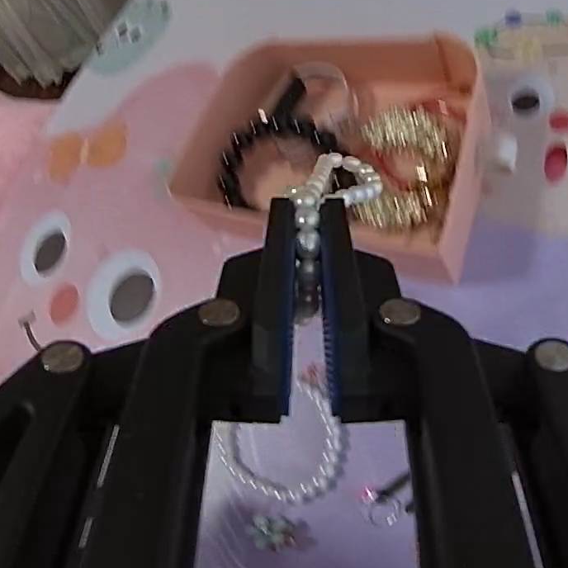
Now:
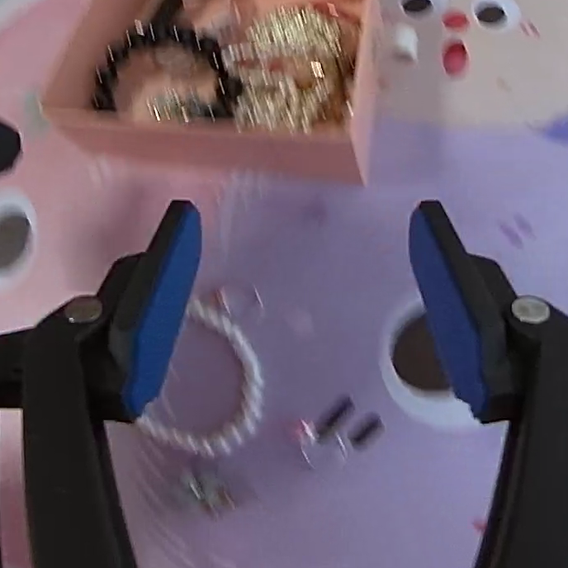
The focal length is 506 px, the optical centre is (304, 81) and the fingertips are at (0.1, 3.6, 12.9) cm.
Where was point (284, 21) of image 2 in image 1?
[396, 122]
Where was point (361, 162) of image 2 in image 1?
[451, 268]
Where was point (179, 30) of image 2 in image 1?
[300, 123]
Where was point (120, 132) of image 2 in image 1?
[240, 220]
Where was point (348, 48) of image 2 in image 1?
[452, 154]
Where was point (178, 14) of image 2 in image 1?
[300, 105]
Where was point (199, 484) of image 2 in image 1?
[269, 524]
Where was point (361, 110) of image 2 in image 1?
[458, 213]
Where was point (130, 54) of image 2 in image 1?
[254, 141]
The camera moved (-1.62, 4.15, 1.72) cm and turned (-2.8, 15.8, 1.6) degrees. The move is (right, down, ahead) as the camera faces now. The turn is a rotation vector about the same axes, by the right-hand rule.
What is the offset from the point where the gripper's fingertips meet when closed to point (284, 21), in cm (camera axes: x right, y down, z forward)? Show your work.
In image 1: (396, 122)
Lens distortion: small
Corrected for the turn = (396, 122) rotated by (2.8, -15.8, -1.6) degrees = (256, 96)
Disparity in y = 96 - 21 = 75 px
Pixels from centre = 96 - 81 = 15 px
Depth = (focal length * move down - pixels from centre * move ahead) / disparity = (506 * 4.15 - 15 * 1.72) / 75 = (2099.9 - 25.8) / 75 = 2074.1 / 75 = 27.7 cm
Right of the camera = (x - centre x) * depth / focal length = (284 - 304) * 27.7 / 506 = -1.1 cm
Down from the camera = (y - centre y) * depth / focal length = (21 - 81) * 27.7 / 506 = -3.3 cm
From the fingertips = (right, down, depth) - fingertips = (-1.1, -3.3, 27.7) - (0.1, 3.6, 12.9) = (-1.2, -6.9, 14.8) cm
Between the fingers? no
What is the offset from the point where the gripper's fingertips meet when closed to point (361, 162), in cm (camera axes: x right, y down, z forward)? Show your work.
In image 1: (451, 268)
Lens distortion: too large to triangulate
Estimated depth ≈ 22.4 cm
Right of the camera = (x - centre x) * depth / focal length = (361 - 304) * 22.4 / 506 = 2.5 cm
Down from the camera = (y - centre y) * depth / focal length = (162 - 81) * 22.4 / 506 = 3.6 cm
From the fingertips = (right, down, depth) - fingertips = (2.5, 3.6, 22.4) - (0.1, 3.6, 12.9) = (2.4, 0.0, 9.5) cm
Between the fingers? no
